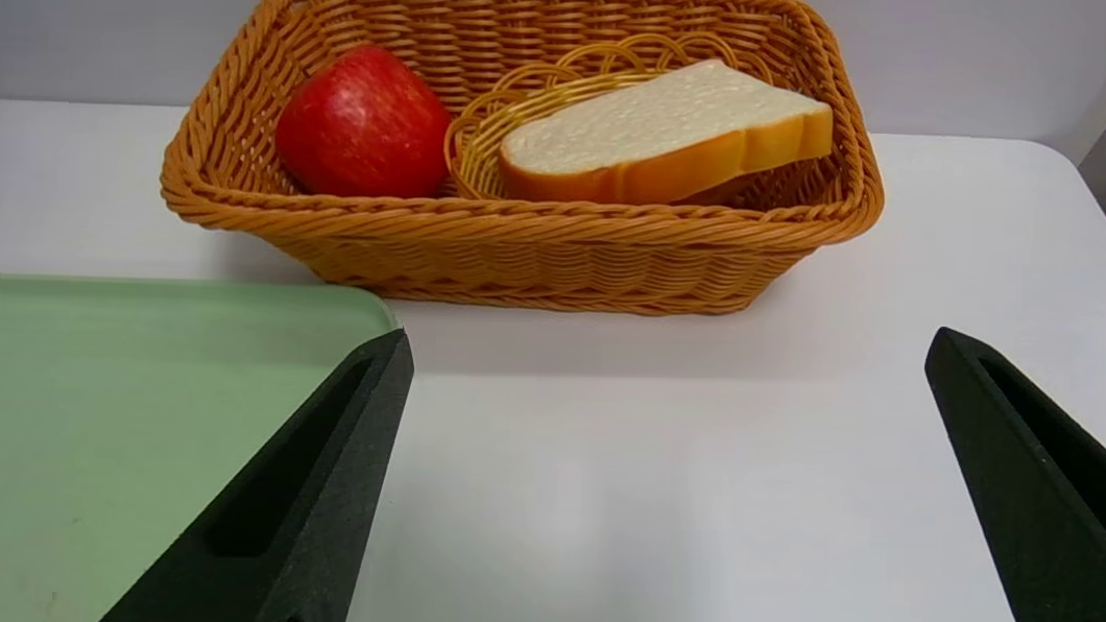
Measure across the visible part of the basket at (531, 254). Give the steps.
True size: about 29.5 cm
Edge pixels: (165, 157), (872, 157)
Size in the image = 872 - 165 = 707 px
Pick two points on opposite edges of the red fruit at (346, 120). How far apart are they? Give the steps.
True size: about 7.4 cm
Edge pixels: (280, 119), (449, 122)
Size in the image = sqrt((449 - 280)^2 + (122 - 119)^2) = 169 px
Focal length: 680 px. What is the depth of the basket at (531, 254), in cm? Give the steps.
Distance = focal length * true size / size in the image = 680 * 29.5 / 707 = 28.4 cm
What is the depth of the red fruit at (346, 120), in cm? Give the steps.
Distance = focal length * true size / size in the image = 680 * 7.4 / 169 = 29.8 cm
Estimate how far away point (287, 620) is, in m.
0.076
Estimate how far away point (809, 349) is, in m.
0.349
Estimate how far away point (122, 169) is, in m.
0.407
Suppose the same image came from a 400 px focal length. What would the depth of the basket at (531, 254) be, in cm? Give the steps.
Distance = focal length * true size / size in the image = 400 * 29.5 / 707 = 16.7 cm
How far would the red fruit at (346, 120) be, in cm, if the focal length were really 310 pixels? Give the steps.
Distance = focal length * true size / size in the image = 310 * 7.4 / 169 = 13.6 cm
